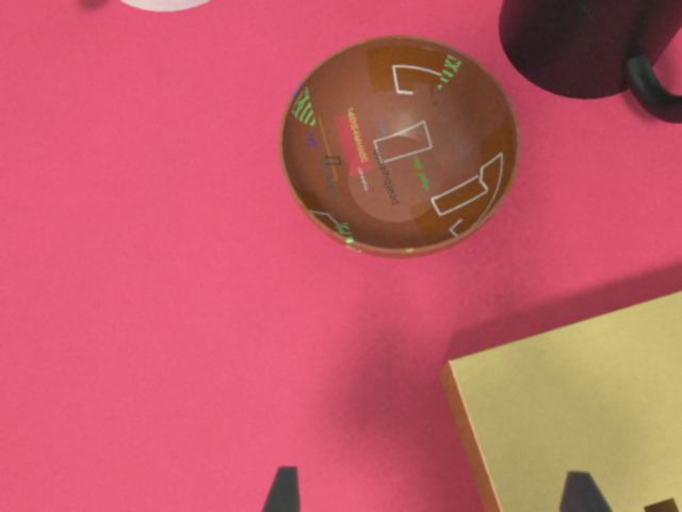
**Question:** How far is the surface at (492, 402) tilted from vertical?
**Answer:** 90 deg

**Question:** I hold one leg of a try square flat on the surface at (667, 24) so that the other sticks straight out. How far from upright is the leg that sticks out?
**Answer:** 90 deg

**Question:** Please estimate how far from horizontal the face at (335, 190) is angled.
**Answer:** 36 deg

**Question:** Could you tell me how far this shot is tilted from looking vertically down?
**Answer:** 18 deg

